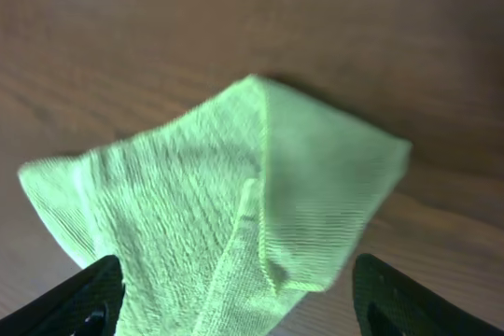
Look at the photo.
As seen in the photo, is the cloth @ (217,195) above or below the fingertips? above
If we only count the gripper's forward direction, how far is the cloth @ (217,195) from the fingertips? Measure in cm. 11.4 cm
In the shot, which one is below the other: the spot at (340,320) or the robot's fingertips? the spot at (340,320)
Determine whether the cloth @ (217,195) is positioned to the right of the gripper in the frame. no
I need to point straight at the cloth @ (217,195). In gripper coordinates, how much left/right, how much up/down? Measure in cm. left: 1.2 cm, down: 3.6 cm
